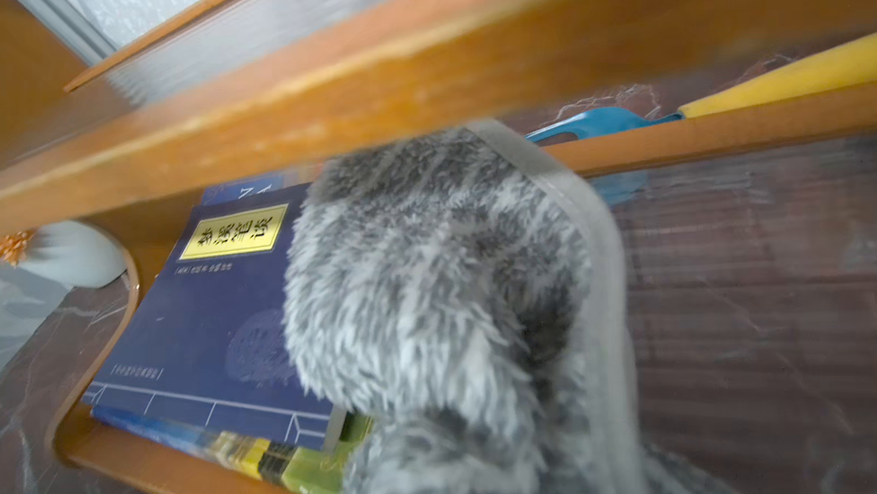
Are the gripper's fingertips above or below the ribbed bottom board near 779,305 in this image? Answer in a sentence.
The gripper's fingertips appear below the ribbed bottom board near 779,305 in the image.
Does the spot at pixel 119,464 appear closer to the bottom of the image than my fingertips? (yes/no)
Yes.
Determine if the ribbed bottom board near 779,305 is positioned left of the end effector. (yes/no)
no
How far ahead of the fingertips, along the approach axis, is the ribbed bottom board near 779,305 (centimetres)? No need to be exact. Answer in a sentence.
The axial distance from the jaws to the ribbed bottom board near 779,305 is 5 cm.
